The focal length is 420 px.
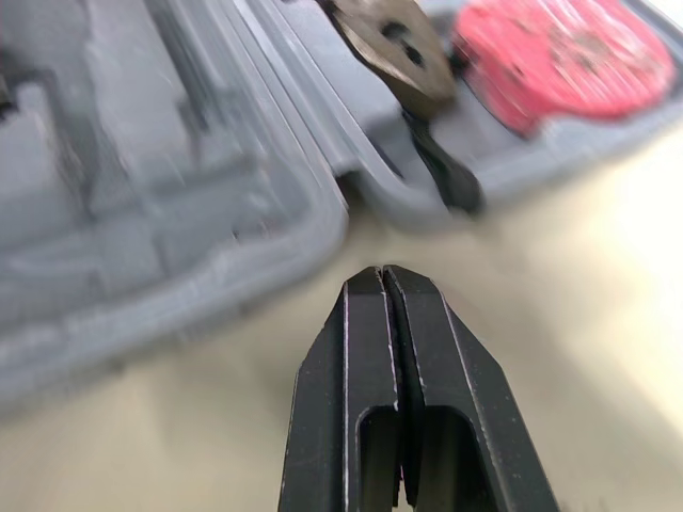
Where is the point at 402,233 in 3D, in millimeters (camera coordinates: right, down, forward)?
(15, -6, 107)

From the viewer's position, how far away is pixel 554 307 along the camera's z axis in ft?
0.335

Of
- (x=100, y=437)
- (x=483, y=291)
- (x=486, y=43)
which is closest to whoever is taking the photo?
(x=100, y=437)

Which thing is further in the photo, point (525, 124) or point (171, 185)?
point (525, 124)

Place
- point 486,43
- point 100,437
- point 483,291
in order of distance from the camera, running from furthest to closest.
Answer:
point 486,43, point 483,291, point 100,437

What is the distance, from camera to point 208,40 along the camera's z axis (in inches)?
4.59

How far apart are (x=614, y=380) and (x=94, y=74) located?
14.7cm

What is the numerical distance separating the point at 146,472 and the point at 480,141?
0.112 metres

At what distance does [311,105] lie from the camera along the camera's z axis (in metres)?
0.107

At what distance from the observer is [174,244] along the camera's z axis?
0.091 m

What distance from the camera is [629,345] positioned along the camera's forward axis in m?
0.100

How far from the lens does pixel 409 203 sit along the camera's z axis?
0.099 metres

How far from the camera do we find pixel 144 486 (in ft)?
0.255

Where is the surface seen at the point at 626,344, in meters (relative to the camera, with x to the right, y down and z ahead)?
(0.069, 0.021, 0.100)

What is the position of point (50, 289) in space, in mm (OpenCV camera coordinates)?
(-59, 7, 84)

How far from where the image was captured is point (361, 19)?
0.123m

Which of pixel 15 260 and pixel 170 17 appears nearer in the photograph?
pixel 15 260

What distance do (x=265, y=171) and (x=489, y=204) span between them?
5.7 centimetres

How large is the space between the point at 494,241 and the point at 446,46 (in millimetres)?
65

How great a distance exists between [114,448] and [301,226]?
0.057m

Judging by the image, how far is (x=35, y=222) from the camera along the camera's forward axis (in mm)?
89
